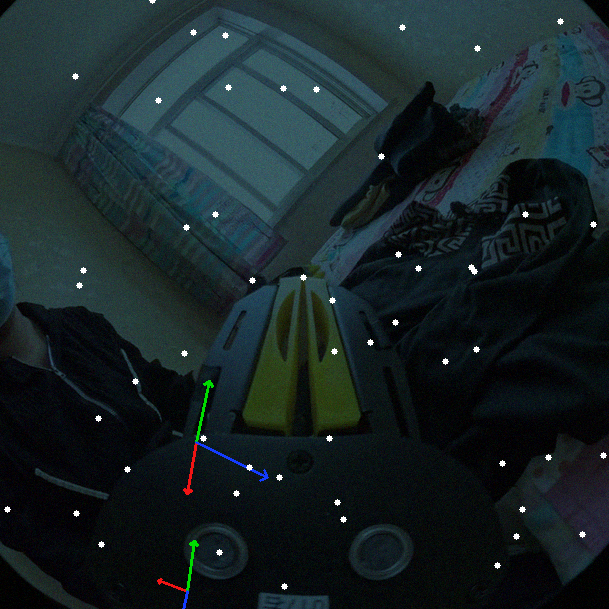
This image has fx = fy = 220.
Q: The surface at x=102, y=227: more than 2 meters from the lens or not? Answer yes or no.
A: no
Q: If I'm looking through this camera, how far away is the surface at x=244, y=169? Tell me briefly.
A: Depth: 1.45 meters.
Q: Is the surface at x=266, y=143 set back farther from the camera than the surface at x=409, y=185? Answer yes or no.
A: yes
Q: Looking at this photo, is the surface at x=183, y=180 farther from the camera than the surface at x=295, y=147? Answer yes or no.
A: no
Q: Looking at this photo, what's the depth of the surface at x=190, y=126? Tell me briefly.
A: About 1.30 meters.
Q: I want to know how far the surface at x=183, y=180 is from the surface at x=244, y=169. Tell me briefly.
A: Roughly 0.49 meters in a straight line.
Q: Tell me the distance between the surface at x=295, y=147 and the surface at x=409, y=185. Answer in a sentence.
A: My estimate is 1.25 meters.
